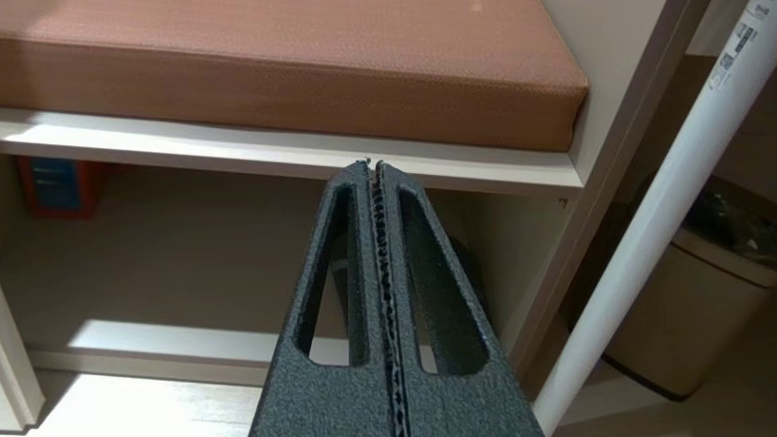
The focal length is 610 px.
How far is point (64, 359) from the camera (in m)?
0.90
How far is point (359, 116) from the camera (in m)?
0.67
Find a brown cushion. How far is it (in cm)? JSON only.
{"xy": [248, 24], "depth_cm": 66.9}
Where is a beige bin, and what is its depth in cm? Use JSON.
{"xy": [708, 287], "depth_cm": 82.2}
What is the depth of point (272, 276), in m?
1.01
